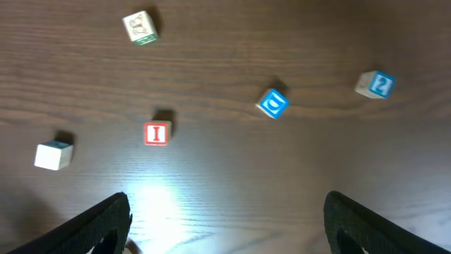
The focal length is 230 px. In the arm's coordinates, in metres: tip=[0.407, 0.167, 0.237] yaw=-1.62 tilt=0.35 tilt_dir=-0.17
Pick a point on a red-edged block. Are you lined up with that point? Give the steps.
Red-edged block: pixel (157, 129)
Spot straight below the gripper: (216, 135)
Error right in the picture ≈ -0.080 m
Error up in the picture ≈ 0.012 m
Picture right, in the arm's axes = (cos(yaw), sin(yaw)) = (cos(-1.62), sin(-1.62)) = (-0.049, -0.999)
Picture up, in the arm's axes = (-sin(yaw), cos(yaw)) = (0.999, -0.049)
Move = error right × picture right + error up × picture up = -0.080 × (-0.049, -0.999) + 0.012 × (0.999, -0.049) = (0.016, 0.079) m
Goal = tip + move = (0.407, 0.167) + (0.016, 0.079) = (0.423, 0.246) m
Distance to move = √(0.016² + 0.079²) = 0.081 m
Lined up (within 0.02 m)? 0.081 ≥ 0.02, so no
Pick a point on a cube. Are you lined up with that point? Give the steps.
Cube: pixel (53, 151)
Spot straight below the gripper: (216, 135)
Error right in the picture ≈ -0.219 m
Error up in the picture ≈ -0.019 m
Picture right, in the arm's axes = (cos(yaw), sin(yaw)) = (cos(-1.62), sin(-1.62)) = (-0.049, -0.999)
Picture up, in the arm's axes = (-sin(yaw), cos(yaw)) = (0.999, -0.049)
Move = error right × picture right + error up × picture up = -0.219 × (-0.049, -0.999) + (-0.019) × (0.999, -0.049) = (-0.008, 0.220) m
Goal = tip + move = (0.407, 0.167) + (-0.008, 0.220) = (0.399, 0.387) m
Distance to move = √((-0.008)² + 0.220²) = 0.220 m
Lined up (within 0.02 m)? 0.220 ≥ 0.02, so no
